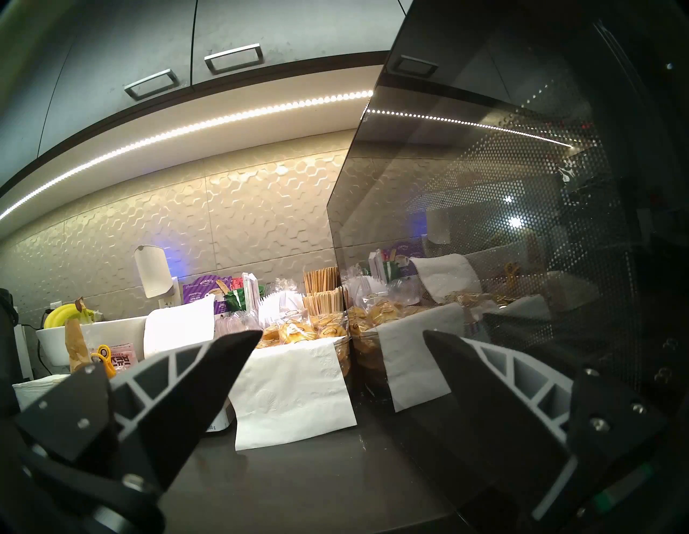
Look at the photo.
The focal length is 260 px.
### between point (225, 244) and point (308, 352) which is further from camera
Point (225, 244).

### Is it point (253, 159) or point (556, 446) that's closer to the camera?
Point (556, 446).

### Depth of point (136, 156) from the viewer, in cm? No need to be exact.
Roughly 65 cm.

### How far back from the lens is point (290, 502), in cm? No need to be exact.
Roughly 21 cm.

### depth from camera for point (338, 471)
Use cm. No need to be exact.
Roughly 24 cm.

